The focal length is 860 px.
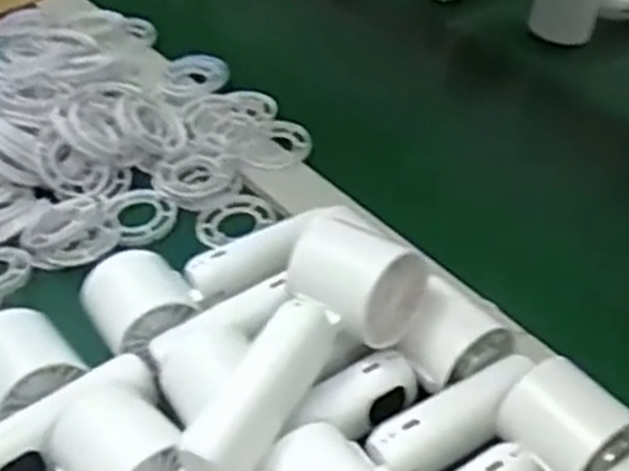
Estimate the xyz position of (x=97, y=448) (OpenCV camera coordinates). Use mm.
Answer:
(-108, 107, 440)

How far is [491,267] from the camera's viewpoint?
634 millimetres

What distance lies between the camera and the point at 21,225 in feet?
1.977

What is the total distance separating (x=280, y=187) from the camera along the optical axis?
63.4cm

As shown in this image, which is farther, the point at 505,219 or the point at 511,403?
the point at 505,219

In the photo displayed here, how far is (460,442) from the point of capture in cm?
41.6

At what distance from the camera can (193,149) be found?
0.656 m

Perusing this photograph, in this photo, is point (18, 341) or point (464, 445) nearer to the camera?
point (464, 445)

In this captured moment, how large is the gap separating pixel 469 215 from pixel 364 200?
8.0 centimetres

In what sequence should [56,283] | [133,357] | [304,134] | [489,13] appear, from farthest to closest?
1. [489,13]
2. [304,134]
3. [56,283]
4. [133,357]

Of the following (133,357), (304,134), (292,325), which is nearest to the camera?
(292,325)

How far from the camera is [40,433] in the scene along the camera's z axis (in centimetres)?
44.2

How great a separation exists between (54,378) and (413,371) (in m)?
0.189

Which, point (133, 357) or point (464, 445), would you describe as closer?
point (464, 445)

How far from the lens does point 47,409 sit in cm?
44.7

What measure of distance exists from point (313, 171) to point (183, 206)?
99 millimetres

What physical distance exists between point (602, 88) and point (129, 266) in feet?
1.521

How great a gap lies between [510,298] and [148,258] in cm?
27.0

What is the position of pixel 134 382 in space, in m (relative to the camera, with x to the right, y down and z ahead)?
(-0.095, 0.079, 0.469)

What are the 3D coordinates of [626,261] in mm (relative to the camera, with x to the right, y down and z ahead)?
(235, 19, 626)

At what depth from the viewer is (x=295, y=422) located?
412 millimetres

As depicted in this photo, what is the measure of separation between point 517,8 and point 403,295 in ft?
1.622

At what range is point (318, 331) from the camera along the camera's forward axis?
1.373 ft
